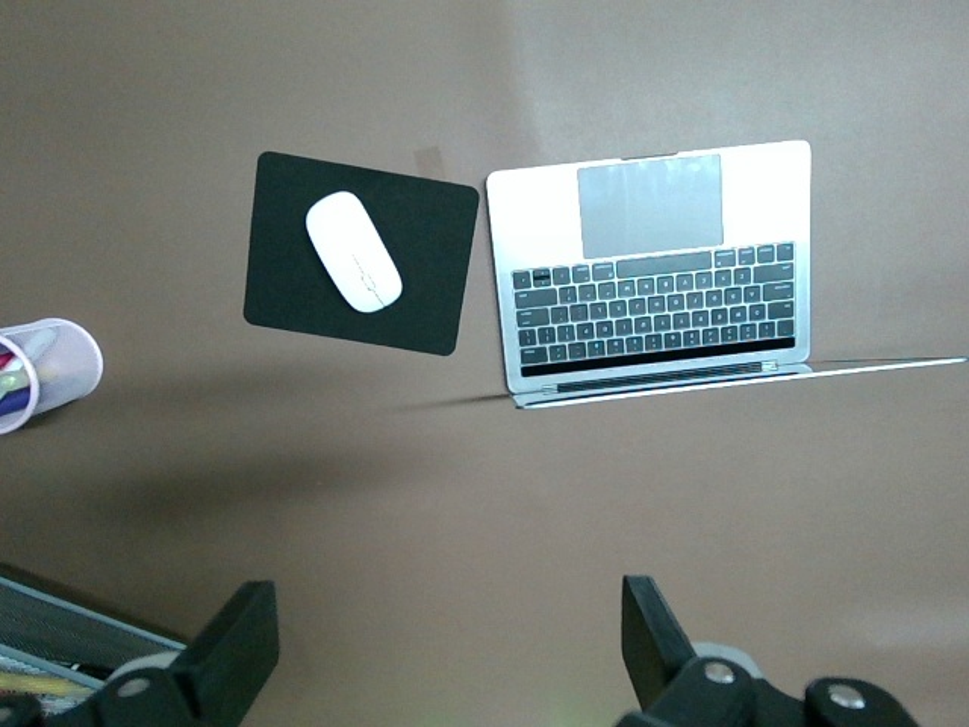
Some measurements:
Is the white mouse found on the right side of the jaws from the camera's view? (Y/N)
Answer:
N
For pointing straight at the white mouse, is the needed shift up or down in the camera frame?
Answer:
up
By how much should the gripper move forward to bring its tips level with the white mouse?
Answer:
0.381 meters
